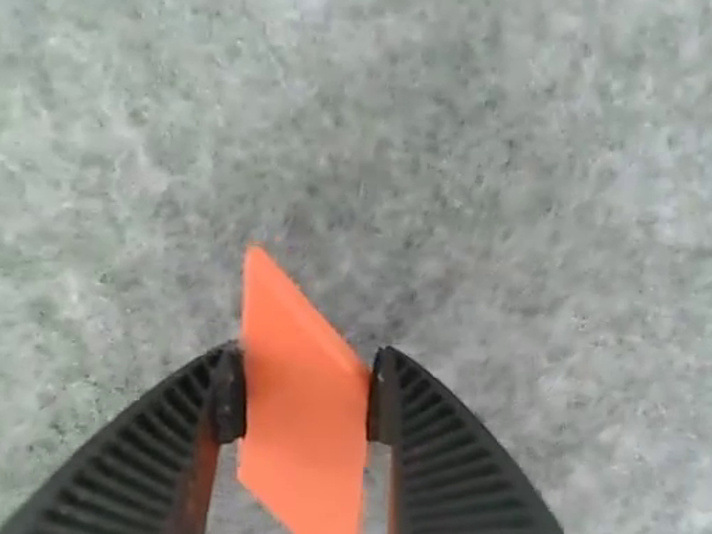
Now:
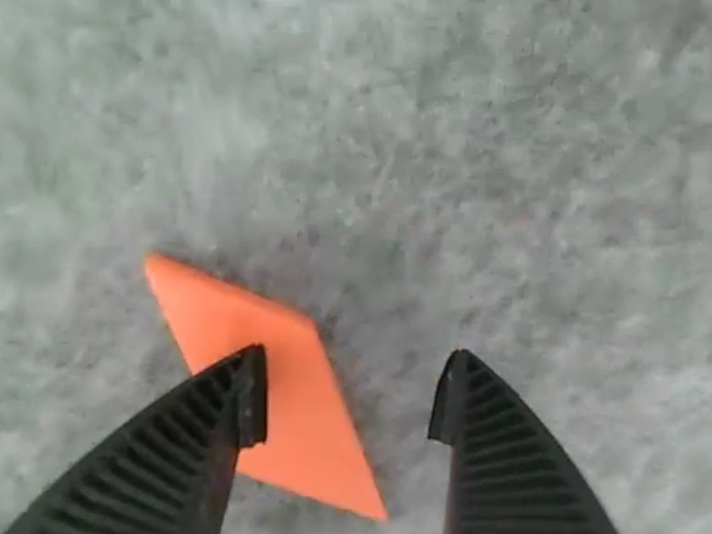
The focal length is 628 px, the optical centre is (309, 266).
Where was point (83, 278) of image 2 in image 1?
[218, 159]
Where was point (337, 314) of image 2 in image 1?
[437, 127]
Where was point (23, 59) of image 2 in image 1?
out of view
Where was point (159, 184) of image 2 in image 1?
[257, 59]
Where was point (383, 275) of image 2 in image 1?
[464, 79]
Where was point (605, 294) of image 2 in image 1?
[659, 37]
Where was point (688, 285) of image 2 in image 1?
out of view
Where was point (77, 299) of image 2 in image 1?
[218, 180]
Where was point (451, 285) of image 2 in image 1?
[525, 69]
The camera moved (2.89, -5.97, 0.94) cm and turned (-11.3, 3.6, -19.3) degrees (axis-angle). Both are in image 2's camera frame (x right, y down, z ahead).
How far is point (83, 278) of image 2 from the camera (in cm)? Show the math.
Same point in image 1: (218, 159)
Lens distortion: small
Corrected for the turn = (218, 159) rotated by (11.3, -3.6, 19.3) degrees = (236, -7)
Shift in y = -7 - 278 = -285 px
Pixels from centre = -7 - 266 = -273 px
Depth = (focal length * move down - pixels from centre * move ahead) / shift = (628 * (-5.97) - (-273) * 0.94) / (-285) = (-3749.16 - (-256.62)) / (-285) = -3492.54 / (-285) = 12.3 cm
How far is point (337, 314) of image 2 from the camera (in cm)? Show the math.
Same point in image 1: (437, 127)
Lens distortion: small
Corrected for the turn = (437, 127) rotated by (11.3, -3.6, 19.3) degrees = (465, 42)
Shift in y = 42 - 314 = -272 px
Pixels from centre = 42 - 266 = -224 px
Depth = (focal length * move down - pixels from centre * move ahead) / shift = (628 * (-5.97) - (-224) * 0.94) / (-272) = (-3749.16 - (-210.56)) / (-272) = -3538.6 / (-272) = 13.0 cm
